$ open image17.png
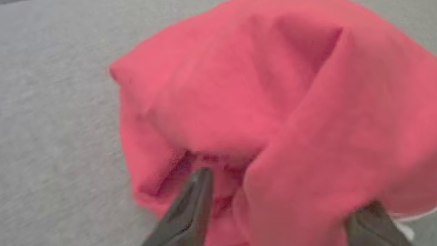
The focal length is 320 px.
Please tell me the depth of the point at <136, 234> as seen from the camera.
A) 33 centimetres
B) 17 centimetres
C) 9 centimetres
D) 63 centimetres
B

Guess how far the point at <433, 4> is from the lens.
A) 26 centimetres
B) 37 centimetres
B

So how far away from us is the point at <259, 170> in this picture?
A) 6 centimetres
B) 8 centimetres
B

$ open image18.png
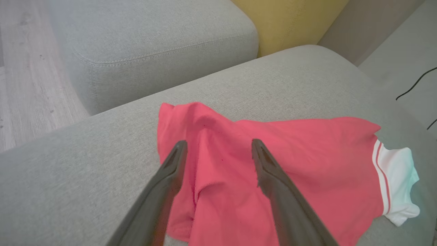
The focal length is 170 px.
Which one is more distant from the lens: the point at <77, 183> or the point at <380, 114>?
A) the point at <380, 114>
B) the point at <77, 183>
A

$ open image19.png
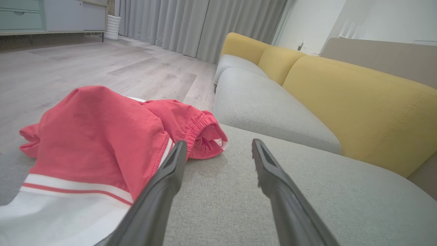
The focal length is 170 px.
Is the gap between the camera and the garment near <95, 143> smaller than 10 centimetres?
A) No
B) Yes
A

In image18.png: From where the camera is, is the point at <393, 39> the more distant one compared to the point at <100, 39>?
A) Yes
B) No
A

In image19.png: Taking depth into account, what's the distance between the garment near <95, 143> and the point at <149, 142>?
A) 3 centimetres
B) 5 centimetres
B

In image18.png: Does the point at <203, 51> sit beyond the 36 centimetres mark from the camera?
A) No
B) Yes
B

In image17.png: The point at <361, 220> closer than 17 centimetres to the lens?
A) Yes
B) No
A

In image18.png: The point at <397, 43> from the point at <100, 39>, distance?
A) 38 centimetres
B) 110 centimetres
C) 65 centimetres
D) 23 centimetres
B

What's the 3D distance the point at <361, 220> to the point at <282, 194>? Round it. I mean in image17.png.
2 centimetres.

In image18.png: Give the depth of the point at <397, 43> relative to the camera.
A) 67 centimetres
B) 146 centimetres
A

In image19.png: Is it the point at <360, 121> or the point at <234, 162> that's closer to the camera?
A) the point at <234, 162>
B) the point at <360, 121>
A

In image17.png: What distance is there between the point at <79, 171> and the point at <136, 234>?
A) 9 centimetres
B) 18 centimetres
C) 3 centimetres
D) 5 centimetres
D

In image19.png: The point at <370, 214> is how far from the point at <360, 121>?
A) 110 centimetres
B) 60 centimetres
B

